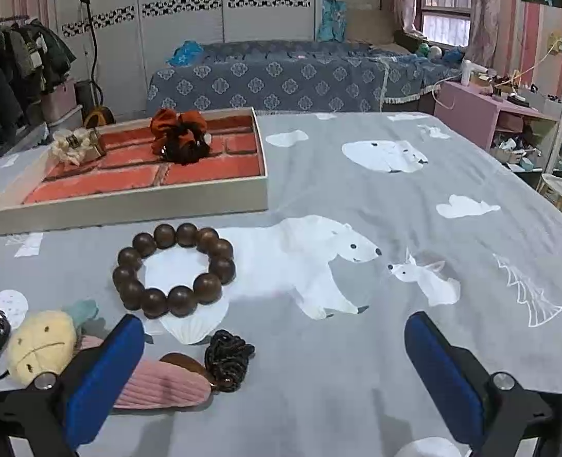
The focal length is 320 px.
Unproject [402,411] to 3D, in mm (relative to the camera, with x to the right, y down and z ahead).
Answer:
(65, 97, 138)

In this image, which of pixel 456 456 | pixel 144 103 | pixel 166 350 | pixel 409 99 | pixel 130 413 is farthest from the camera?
pixel 144 103

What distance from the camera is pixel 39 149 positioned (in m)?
0.480

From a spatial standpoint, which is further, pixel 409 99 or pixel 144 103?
pixel 144 103

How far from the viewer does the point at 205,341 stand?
0.599ft

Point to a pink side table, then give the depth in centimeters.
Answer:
(488, 105), 130.2 centimeters

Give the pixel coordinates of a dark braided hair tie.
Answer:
(228, 360)

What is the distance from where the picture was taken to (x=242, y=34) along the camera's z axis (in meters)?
3.001

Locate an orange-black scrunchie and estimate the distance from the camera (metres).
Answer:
(179, 136), 0.392 metres

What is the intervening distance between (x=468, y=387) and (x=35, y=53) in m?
2.650

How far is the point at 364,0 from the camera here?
297.3cm

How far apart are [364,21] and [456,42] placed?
1.172 metres

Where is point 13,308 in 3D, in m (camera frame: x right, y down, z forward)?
(-0.223, 0.069, 0.188)

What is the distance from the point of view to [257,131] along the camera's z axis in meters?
0.386

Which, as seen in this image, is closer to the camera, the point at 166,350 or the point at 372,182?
the point at 166,350

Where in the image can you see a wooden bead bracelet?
[174, 270]

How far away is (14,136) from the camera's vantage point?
5.388 feet

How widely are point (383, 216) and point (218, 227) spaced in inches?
5.86

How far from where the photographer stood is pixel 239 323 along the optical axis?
19.4 cm

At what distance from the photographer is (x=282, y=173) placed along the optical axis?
1.145ft

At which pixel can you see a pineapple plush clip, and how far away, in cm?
(43, 347), 12.5 cm

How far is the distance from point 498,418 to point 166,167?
1.301 feet

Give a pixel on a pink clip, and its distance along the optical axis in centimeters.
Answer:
(164, 388), 13.9 centimeters
